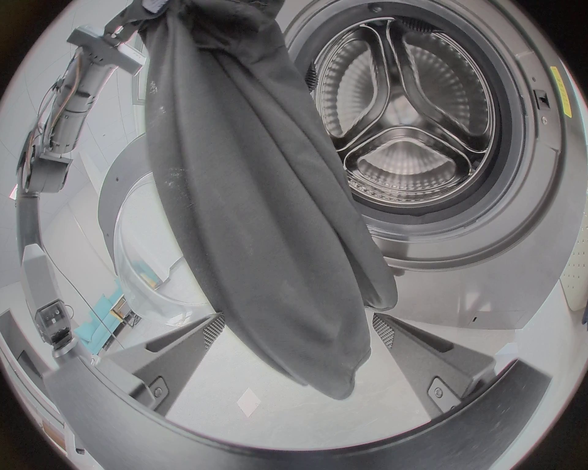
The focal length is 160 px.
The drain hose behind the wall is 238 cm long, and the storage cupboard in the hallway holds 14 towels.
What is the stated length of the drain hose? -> 238 cm.
When you look at this photo, can you tell me which of the two, point [403, 298] or point [172, 322], is positioned farther away from the camera that took it? -> point [403, 298]
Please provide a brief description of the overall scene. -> A dark grey piece of fabric hangs in front of an open front-loading washing machine with a shiny metal interior. Two gripper fingers with ridged tips extend inward from the lower part of the view, and a jointed mechanical arm is visible at the left.
does the drum located at [403, 122] sit further than 20 cm away from the lens -> Yes.
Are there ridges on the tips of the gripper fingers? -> Yes, the tips of the gripper fingers are ridged.
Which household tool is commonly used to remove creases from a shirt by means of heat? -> A clothes iron.
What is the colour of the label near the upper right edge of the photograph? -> Yellow.
